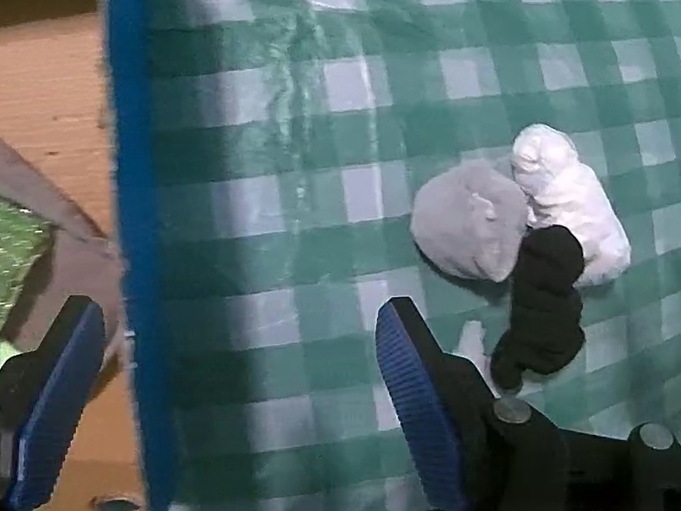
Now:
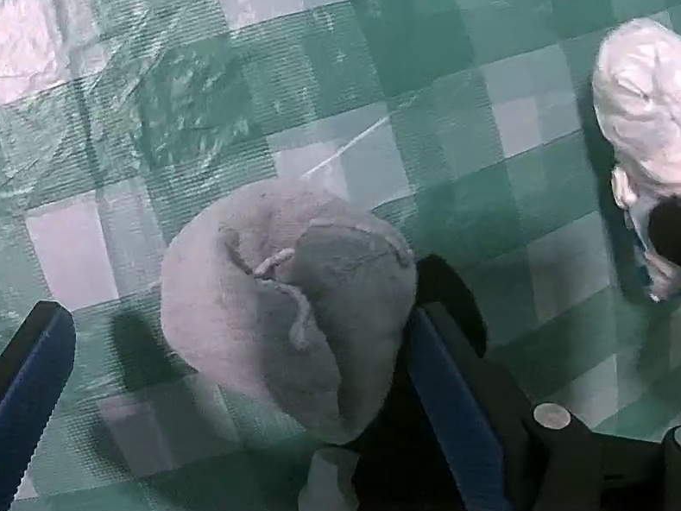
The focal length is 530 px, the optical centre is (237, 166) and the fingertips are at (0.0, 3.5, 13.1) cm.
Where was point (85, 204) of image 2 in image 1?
[375, 168]
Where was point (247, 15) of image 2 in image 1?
[456, 93]
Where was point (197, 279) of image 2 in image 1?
[437, 199]
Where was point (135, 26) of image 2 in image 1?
[407, 87]
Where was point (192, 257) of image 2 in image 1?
[432, 192]
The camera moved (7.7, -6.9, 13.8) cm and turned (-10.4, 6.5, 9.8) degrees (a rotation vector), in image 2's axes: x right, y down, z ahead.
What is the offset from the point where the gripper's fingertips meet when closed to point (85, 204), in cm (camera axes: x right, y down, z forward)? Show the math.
Same point in image 1: (375, 168)
Lens distortion: small
Corrected for the turn = (375, 168) rotated by (10.4, -6.5, -9.8) degrees = (305, 54)
Disparity in x = 305 - 85 = 220 px
Pixels from centre = 305 - 237 = 68 px
Depth = (focal length * move right - pixels from centre * move ahead) / disparity = (530 * 7.7 - 68 * 13.8) / 220 = (4081 - 938.4) / 220 = 3142.6 / 220 = 14.3 cm
Right of the camera = (x - centre x) * depth / focal length = (85 - 237) * 14.3 / 530 = -4.1 cm
Down from the camera = (y - centre y) * depth / focal length = (204 - 166) * 14.3 / 530 = 1.0 cm
From the fingertips = (right, down, depth) - fingertips = (-4.1, 1.0, 14.3) - (0.0, 3.5, 13.1) = (-4.1, -2.5, 1.2) cm
Would the fingertips close on that exact spot? no
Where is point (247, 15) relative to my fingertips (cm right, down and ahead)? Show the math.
Same point in image 1: (456, 93)
Lens distortion: too large to triangulate
Estimated depth ≈ 13.9 cm
Right of the camera = (x - centre x) * depth / focal length = (247 - 237) * 13.9 / 530 = 0.3 cm
Down from the camera = (y - centre y) * depth / focal length = (15 - 166) * 13.9 / 530 = -4.0 cm
From the fingertips = (right, down, depth) - fingertips = (0.3, -4.0, 13.9) - (0.0, 3.5, 13.1) = (0.3, -7.5, 0.8) cm
Would the fingertips close on that exact spot? no
